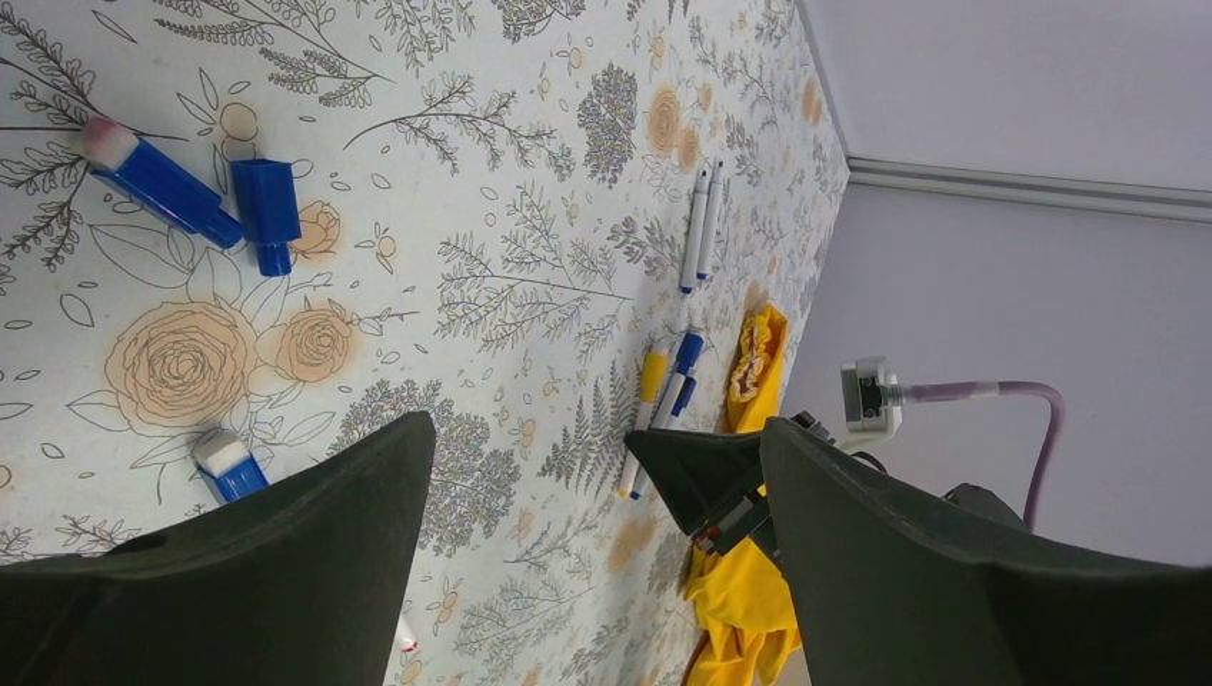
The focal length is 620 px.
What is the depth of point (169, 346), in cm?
17.3
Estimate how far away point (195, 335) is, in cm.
17.8
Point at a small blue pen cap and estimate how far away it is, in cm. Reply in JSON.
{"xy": [263, 179], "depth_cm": 17.1}
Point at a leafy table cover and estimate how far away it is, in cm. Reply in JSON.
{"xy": [493, 132], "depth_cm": 25.8}
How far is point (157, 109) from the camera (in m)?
0.16
